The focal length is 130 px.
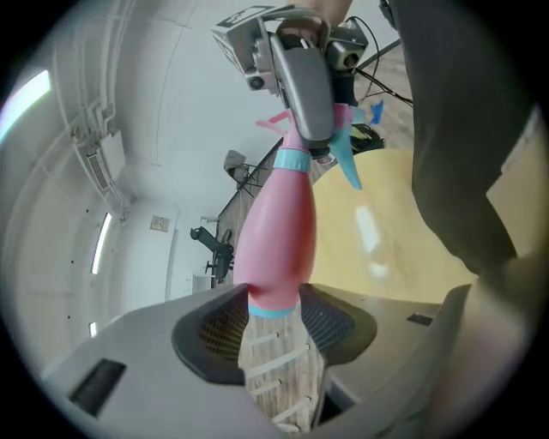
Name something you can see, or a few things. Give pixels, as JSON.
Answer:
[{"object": "neck collar", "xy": [292, 160]}]

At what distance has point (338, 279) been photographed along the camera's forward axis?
16.27 inches

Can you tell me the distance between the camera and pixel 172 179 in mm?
3111

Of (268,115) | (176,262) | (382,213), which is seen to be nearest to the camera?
(382,213)

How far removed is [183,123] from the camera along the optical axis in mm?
1894

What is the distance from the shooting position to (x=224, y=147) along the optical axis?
101.22 inches

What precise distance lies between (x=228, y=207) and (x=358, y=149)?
4.26m

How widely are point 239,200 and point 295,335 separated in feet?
11.42

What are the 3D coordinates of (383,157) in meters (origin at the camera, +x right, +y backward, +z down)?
(0.416, -0.377, -0.233)

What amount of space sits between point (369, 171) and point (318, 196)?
23.5 centimetres

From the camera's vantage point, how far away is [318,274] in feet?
1.56

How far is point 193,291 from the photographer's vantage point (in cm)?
351.5

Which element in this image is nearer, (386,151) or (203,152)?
(386,151)

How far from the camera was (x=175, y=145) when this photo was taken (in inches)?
89.14

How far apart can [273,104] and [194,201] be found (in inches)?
150.54

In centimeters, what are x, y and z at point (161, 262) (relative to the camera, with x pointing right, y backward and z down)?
(-369.5, -334.6, 145.6)

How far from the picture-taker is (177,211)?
4.34 m

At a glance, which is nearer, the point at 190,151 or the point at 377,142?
the point at 377,142
